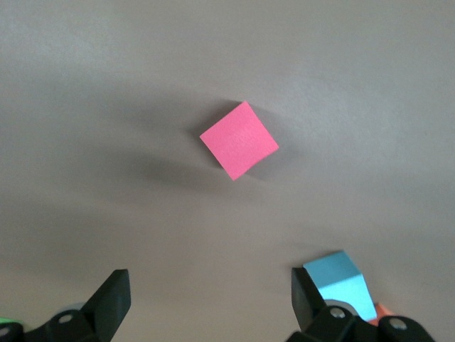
Report the teal block located at (x=338, y=281)'s offset above or below the gripper's aim line in the gripper's own frame. Use millimeters. Tell me briefly.
=> Move 85 millimetres down.
From the tips of the fingers, how far forward along the approach axis is the pink block located at (x=239, y=140), in millimeters? Tell me briefly.
=> Roughly 130 millimetres.
Looking at the wrist feed, should the fingers be moved up or down to point at the pink block located at (x=239, y=140)? Answer in a sentence.
=> Go up to aim at the pink block located at (x=239, y=140).
What's the forward offset of the teal block located at (x=338, y=281) from the fingertips along the tool axis, in millimeters? Tell me briefly.
=> Still 145 millimetres.
In the photo, does the pink block located at (x=239, y=140) appear to the left of the hand?
=> No.
